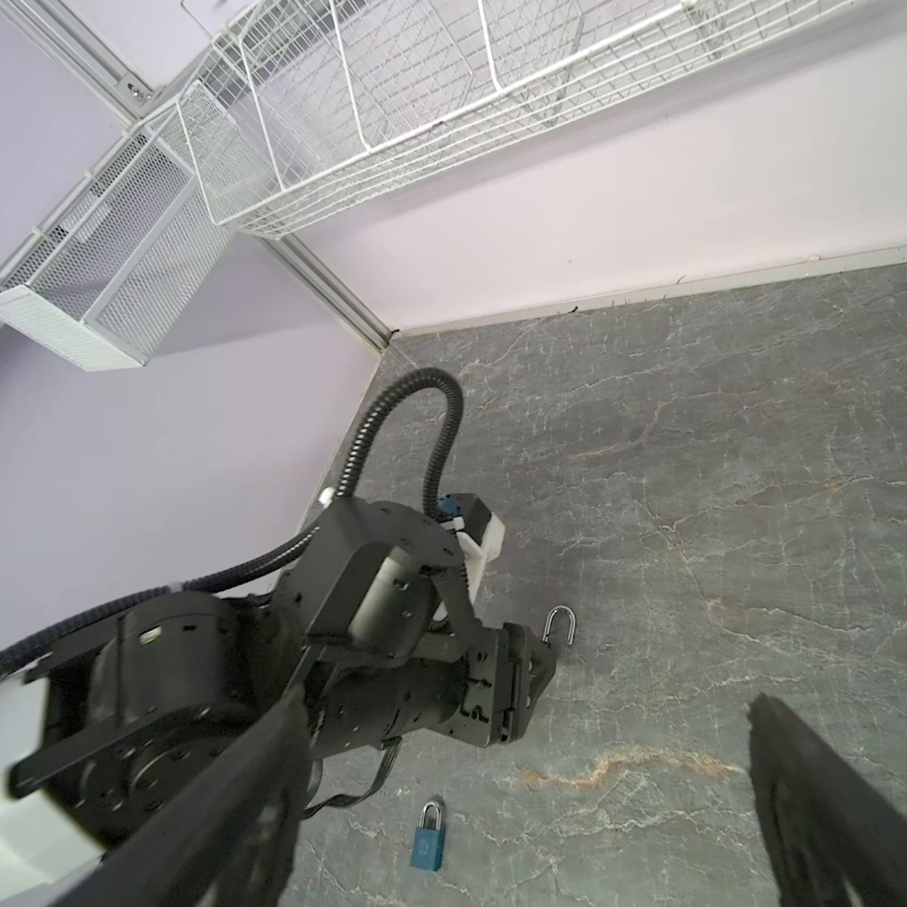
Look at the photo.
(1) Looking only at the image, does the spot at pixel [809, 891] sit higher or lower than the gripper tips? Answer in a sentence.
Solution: The spot at pixel [809, 891] is lower in the image.
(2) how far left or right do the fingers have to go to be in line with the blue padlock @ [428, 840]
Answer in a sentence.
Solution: The horizontal offset in the image from the tool tip to the blue padlock @ [428, 840] is 7.8 cm to the left.
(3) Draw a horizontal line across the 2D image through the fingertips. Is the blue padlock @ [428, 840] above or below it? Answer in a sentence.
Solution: The blue padlock @ [428, 840] appears below the fingertips in the 2D image.
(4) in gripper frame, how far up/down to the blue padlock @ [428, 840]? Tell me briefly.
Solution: Shift 36.6 cm down.
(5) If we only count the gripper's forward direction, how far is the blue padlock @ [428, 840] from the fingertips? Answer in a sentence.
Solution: The blue padlock @ [428, 840] lies ahead of the gripper tips, along the gripper axis, by 16.7 cm.
